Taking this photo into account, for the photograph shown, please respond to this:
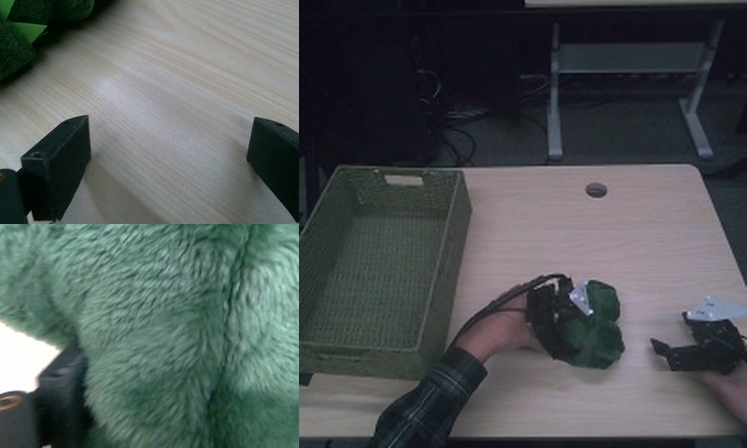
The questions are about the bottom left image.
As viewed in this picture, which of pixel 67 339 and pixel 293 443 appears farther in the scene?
pixel 67 339

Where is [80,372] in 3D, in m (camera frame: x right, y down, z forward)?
(-0.019, 0.010, 0.076)

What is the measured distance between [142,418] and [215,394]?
0.069 feet

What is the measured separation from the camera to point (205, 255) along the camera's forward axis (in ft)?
0.212

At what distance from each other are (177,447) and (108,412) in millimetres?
22

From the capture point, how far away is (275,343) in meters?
0.068

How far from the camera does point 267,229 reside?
6.4 cm

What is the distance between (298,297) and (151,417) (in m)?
0.051

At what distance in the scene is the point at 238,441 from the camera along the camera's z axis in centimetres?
7.0

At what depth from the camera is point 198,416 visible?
0.072 m

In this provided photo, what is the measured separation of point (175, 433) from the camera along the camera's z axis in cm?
7.2

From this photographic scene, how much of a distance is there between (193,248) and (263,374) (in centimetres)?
3.8

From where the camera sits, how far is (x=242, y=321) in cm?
6.7

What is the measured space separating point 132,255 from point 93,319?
2.1 cm

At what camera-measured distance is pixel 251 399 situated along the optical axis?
0.070 meters

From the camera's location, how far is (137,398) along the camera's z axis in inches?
2.85

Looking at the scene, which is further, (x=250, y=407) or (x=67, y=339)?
(x=67, y=339)

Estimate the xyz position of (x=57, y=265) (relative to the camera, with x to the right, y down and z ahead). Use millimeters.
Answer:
(-26, -20, 77)

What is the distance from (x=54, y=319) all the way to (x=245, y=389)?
0.208 ft

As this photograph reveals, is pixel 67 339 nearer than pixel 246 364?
No

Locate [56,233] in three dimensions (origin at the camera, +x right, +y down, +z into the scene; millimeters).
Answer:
(-26, -29, 75)
